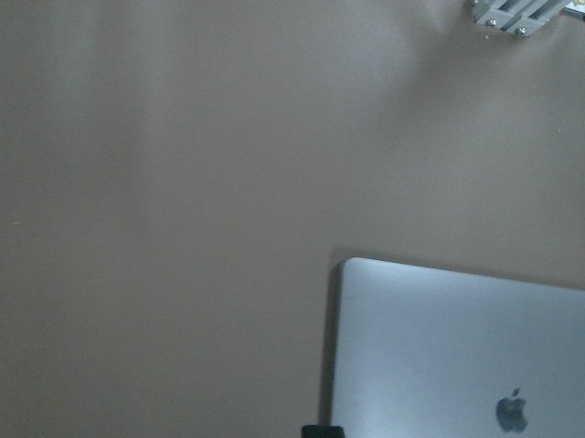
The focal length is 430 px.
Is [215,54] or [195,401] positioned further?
[215,54]

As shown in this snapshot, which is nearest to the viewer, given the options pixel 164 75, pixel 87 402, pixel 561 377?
pixel 87 402

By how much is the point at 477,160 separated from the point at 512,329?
159 mm

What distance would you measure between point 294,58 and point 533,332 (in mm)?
327

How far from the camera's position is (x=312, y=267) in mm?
358

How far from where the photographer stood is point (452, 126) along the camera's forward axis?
0.403 meters

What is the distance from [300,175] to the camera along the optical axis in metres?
0.366

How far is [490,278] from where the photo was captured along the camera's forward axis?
1.255ft

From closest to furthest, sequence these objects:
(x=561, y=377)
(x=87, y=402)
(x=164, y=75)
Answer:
1. (x=87, y=402)
2. (x=164, y=75)
3. (x=561, y=377)

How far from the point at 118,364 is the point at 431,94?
357 millimetres

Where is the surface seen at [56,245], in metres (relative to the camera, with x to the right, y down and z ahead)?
(-0.177, 0.018, 0.318)

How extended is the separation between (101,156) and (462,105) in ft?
1.074

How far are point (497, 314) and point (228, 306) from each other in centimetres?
23.8

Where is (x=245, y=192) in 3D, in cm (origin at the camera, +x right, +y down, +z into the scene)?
(-4.0, -2.4, 35.5)

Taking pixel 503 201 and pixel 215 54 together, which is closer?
pixel 215 54

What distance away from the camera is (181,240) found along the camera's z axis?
0.339m

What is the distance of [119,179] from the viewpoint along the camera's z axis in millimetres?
335

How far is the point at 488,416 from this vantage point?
1.190 feet

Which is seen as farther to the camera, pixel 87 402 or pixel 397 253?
pixel 397 253

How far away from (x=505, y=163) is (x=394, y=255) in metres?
0.148

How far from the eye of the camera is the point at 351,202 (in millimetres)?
372

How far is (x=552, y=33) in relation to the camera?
1.452ft

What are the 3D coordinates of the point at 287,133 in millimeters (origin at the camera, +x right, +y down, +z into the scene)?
(-5, -76, 369)
